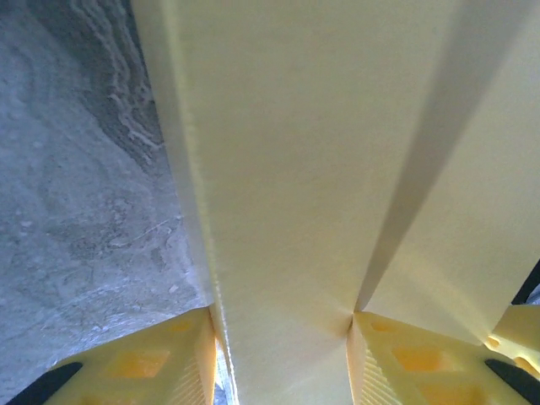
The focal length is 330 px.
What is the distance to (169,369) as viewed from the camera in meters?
0.061

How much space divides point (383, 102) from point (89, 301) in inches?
3.09

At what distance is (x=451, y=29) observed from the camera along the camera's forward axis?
2.39 inches

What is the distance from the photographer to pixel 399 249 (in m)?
0.090

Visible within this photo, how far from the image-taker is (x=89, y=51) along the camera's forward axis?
50 mm

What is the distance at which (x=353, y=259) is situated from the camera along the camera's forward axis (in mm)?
84

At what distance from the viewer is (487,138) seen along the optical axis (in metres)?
0.081

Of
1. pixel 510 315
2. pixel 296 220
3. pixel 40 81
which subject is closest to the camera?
pixel 40 81

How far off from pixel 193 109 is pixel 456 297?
0.391 ft

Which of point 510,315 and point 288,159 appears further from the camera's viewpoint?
point 510,315

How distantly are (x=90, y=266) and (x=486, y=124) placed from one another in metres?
0.097

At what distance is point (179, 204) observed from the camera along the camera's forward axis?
7.6 centimetres

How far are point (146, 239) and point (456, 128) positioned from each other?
2.97 inches

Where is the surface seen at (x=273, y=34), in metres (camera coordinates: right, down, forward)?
(0.000, -0.025, 0.049)

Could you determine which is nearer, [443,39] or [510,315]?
[443,39]

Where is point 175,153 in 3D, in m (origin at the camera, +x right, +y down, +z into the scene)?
(-0.018, -0.009, 0.061)

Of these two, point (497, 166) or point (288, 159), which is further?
point (497, 166)

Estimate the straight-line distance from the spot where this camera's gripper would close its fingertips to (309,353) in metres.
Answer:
0.014

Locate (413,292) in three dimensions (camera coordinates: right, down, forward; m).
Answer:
(0.045, 0.029, 0.106)

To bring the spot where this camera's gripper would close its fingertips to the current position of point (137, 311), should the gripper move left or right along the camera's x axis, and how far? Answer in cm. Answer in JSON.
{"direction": "left", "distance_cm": 3.8}

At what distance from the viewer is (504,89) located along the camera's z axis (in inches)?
2.91

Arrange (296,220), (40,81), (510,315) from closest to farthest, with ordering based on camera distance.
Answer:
(40,81) < (296,220) < (510,315)

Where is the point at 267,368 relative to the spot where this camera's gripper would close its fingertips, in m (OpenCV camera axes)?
(-0.003, 0.012, 0.001)

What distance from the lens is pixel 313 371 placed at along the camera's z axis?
105 millimetres

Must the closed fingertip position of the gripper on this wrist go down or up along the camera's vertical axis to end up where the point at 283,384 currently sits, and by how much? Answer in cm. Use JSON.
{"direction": "down", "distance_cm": 2.1}

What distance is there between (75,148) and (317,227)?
0.161 feet

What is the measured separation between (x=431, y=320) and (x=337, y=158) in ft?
0.299
